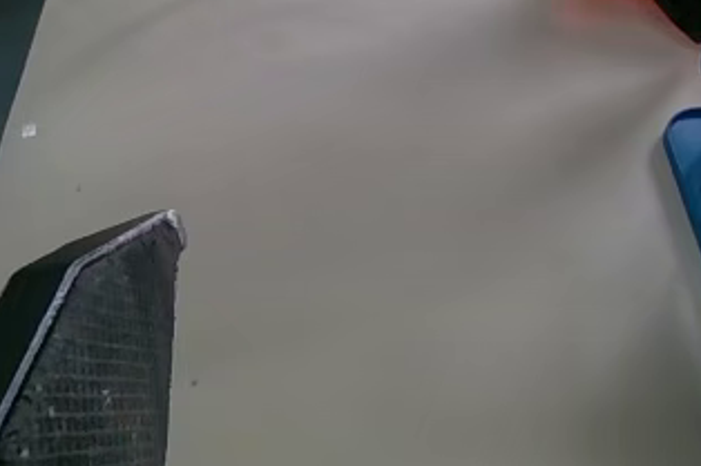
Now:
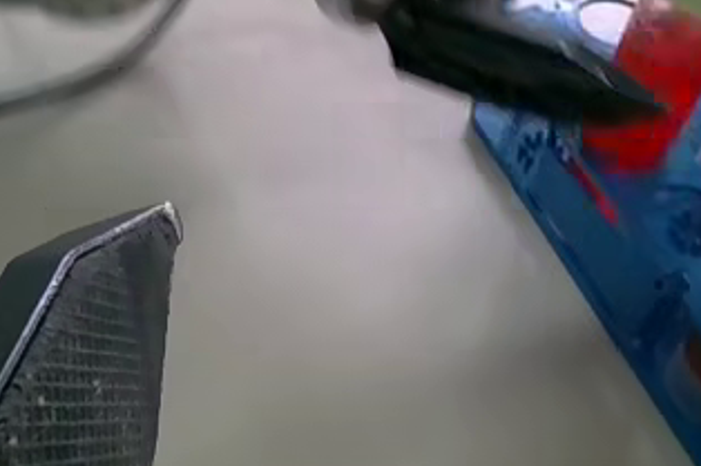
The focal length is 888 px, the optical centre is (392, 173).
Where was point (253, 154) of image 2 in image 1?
[428, 124]
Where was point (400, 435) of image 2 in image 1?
[498, 441]
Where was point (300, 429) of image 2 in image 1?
[401, 405]
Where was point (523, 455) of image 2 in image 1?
out of view
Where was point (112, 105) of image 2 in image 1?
[307, 48]
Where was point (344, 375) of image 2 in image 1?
[459, 365]
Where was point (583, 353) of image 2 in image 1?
out of view
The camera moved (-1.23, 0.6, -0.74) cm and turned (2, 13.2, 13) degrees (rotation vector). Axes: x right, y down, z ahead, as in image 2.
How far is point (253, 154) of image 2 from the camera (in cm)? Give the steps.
In image 1: (428, 124)
Lens distortion: small
With the camera's turn undone = (428, 124) rotated by (-2, -13.2, -13) degrees = (214, 171)
Parallax in x = 214 - 253 = -39 px
Pixels from centre = 214 - 392 = -178 px
Depth = (focal length * move right - pixels from centre * move ahead) / parallax = (888 * (-1.23) - (-178) * (-0.74)) / (-39) = (-1092.24 - 131.72) / (-39) = -1223.96 / (-39) = 31.4 cm
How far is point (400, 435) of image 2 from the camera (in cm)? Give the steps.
In image 1: (498, 441)
Lens distortion: small
With the camera's turn undone = (498, 441) rotated by (-2, -13.2, -13) degrees = (356, 465)
Parallax in x = 356 - 400 = -44 px
Pixels from centre = 356 - 392 = -36 px
Depth = (focal length * move right - pixels from centre * move ahead) / parallax = (888 * (-1.23) - (-36) * (-0.74)) / (-44) = (-1092.24 - 26.64) / (-44) = -1118.88 / (-44) = 25.4 cm
